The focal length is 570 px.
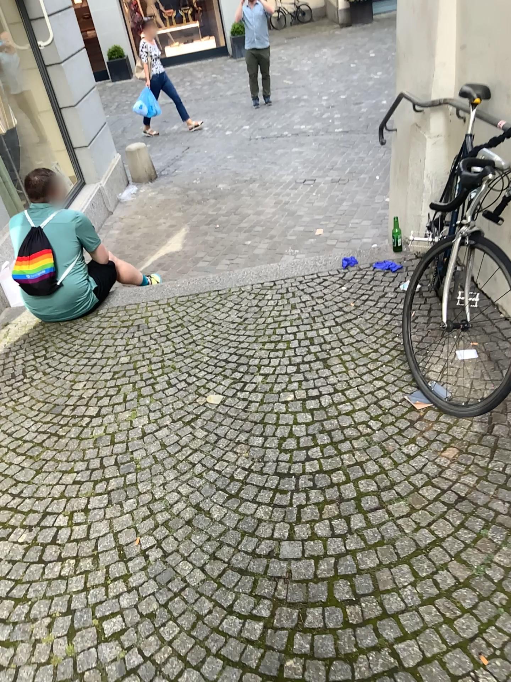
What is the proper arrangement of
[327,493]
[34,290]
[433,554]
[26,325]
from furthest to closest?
[26,325] → [34,290] → [327,493] → [433,554]

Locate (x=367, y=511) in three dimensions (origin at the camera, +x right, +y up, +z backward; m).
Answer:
(0.37, -0.58, -1.86)

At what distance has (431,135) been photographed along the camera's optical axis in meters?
3.05

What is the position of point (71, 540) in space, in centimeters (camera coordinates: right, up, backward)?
(-63, -71, -196)

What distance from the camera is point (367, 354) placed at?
263 cm

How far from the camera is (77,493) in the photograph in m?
2.16

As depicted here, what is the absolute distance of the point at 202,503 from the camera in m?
2.02

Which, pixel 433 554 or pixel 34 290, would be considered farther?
pixel 34 290

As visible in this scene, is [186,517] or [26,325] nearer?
[186,517]

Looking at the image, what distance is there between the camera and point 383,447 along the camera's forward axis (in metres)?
2.10

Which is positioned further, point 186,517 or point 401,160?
point 401,160

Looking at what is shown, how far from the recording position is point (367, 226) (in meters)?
4.15

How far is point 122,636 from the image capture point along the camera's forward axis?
163 centimetres

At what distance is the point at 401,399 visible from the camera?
230 cm

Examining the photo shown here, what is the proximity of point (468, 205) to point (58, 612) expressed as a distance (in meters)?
1.83

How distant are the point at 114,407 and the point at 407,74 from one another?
2.56m

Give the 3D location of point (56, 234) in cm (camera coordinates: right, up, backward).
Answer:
(-116, 58, -333)

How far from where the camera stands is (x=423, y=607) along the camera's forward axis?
5.08ft

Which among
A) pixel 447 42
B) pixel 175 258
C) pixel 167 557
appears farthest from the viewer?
pixel 175 258

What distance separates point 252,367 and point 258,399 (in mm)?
259

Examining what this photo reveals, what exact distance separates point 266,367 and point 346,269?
3.52 feet

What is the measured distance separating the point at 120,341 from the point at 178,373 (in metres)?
0.57

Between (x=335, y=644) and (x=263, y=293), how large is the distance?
2.18 meters
